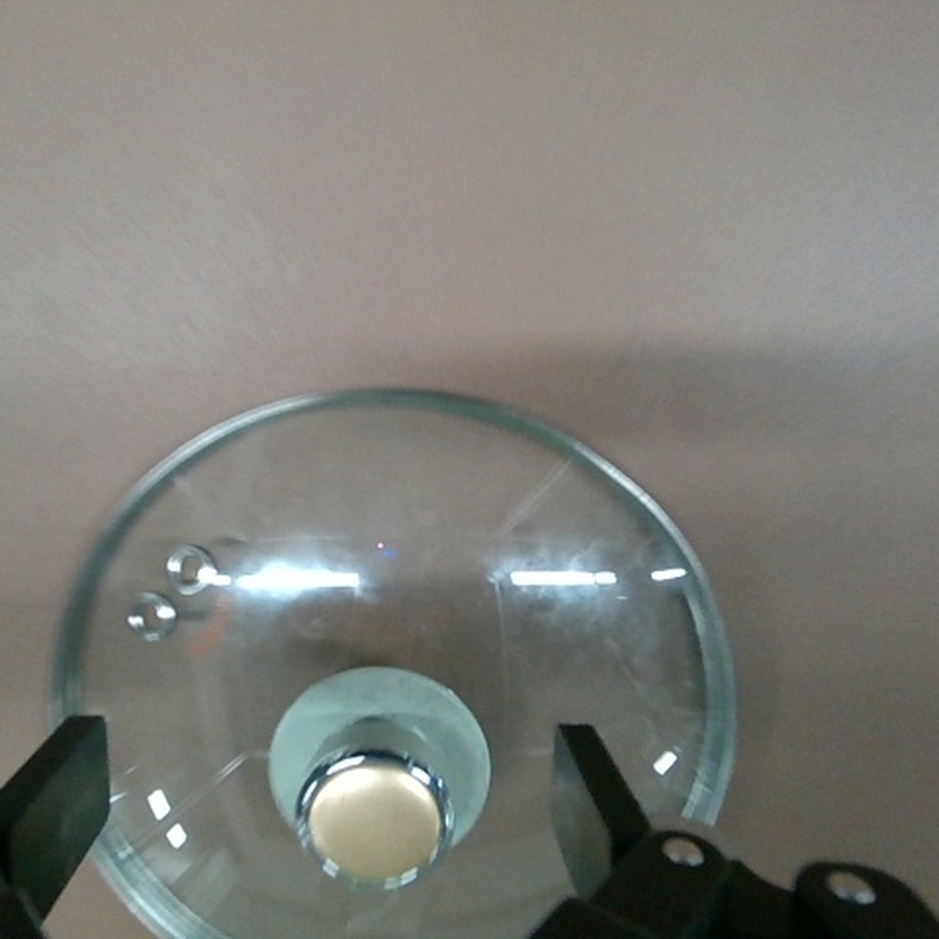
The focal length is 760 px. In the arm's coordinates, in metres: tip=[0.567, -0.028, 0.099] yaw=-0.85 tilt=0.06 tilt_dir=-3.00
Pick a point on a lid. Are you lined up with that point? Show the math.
Lid: pixel (341, 621)
Spot straight below the gripper: (360, 613)
Offset right in the image: about -0.007 m
Offset up in the image: about -0.002 m
Image right, in the arm's axes = (cos(yaw), sin(yaw)) = (cos(-0.85), sin(-0.85)) = (0.660, -0.751)
Image up, in the arm's axes = (-sin(yaw), cos(yaw)) = (0.751, 0.660)
Move = offset right * image right + offset up * image up = -0.007 * (0.660, -0.751) + (-0.002) * (0.751, 0.660) = (-0.006, 0.004) m
Target = tip + move = (0.567, -0.028) + (-0.006, 0.004) = (0.561, -0.024) m
Length of the move = sqrt((-0.006)^2 + 0.004^2) = 0.007 m
Lined up (within 0.02 m)? 0.007 < 0.02, so yes
